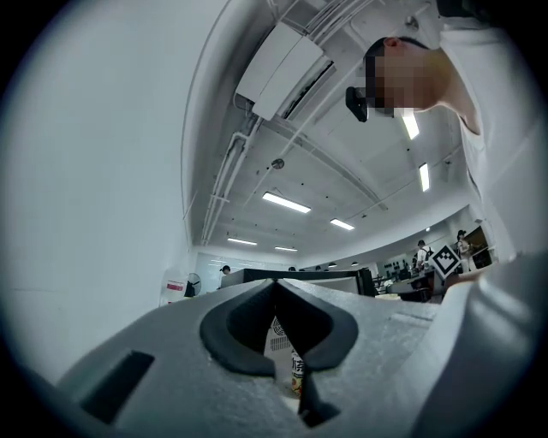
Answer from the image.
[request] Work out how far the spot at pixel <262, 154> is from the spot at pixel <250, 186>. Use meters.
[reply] 1.11 meters
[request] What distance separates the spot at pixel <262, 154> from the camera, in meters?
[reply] 2.67 meters
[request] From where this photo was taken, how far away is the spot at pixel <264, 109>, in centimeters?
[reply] 122 centimeters
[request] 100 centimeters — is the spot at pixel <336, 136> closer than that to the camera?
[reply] no
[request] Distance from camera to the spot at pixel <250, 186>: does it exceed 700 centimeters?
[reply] no
